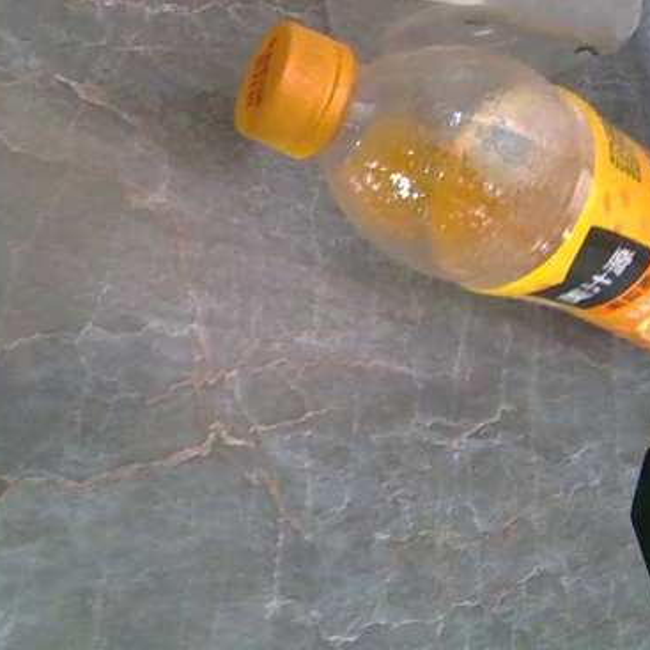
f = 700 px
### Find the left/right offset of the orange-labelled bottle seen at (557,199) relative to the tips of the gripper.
Right by 6.6 cm

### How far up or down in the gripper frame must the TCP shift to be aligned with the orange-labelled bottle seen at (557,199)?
Up by 0.3 cm

